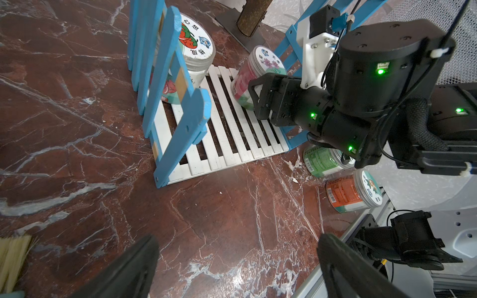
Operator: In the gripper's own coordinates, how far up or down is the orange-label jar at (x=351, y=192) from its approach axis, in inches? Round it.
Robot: 7 in down
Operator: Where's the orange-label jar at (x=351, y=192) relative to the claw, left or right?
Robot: right
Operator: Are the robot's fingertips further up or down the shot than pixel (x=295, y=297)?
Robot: up
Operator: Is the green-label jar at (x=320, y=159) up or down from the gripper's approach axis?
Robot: down
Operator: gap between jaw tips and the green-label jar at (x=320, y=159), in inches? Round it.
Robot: roughly 14 in
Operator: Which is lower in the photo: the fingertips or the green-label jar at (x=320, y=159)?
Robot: the fingertips
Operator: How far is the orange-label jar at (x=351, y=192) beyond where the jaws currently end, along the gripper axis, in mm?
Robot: roughly 234 mm
